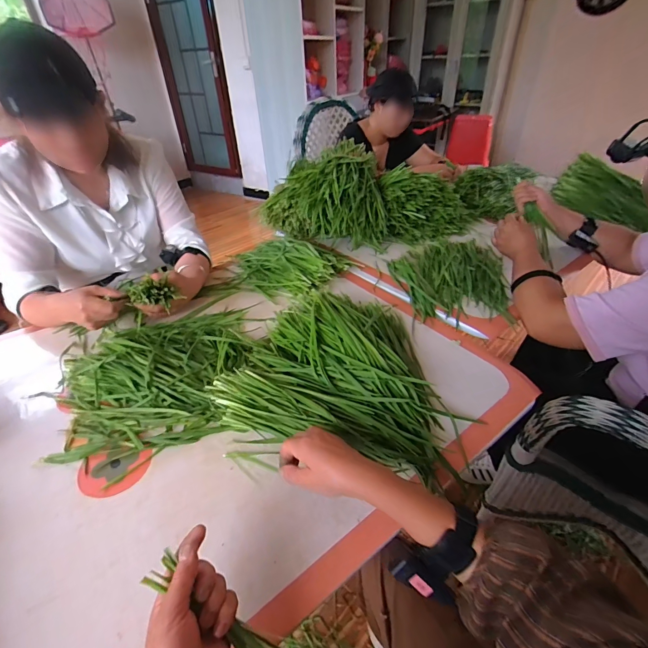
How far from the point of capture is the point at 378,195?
0.984 meters

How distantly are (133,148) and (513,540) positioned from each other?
1.042m

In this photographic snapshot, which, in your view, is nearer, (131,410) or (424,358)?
(131,410)

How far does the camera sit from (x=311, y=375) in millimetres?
582

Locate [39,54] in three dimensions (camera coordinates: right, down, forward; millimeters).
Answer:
(-467, -442, 602)

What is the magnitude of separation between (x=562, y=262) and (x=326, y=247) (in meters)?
0.688

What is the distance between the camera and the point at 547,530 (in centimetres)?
111.0

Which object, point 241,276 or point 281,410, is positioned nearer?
point 281,410

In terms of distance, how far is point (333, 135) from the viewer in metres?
1.757

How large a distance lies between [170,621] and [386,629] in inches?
15.82

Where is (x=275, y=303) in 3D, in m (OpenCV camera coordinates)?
(-0.109, -0.045, 0.806)

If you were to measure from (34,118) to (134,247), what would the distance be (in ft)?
0.989

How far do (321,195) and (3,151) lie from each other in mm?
687

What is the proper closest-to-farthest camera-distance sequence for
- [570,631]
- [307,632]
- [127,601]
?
1. [570,631]
2. [127,601]
3. [307,632]

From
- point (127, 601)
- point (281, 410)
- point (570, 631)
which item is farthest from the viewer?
point (281, 410)

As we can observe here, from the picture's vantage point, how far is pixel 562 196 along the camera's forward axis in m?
1.197

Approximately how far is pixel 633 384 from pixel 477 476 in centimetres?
59.4

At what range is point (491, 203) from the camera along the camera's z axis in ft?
3.793

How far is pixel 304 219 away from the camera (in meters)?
1.025

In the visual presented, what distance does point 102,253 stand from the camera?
2.789 ft

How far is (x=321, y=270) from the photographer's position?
835 millimetres

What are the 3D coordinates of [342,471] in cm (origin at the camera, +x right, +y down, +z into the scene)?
(2.0, 16.5, 39.1)

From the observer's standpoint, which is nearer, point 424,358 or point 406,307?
point 424,358
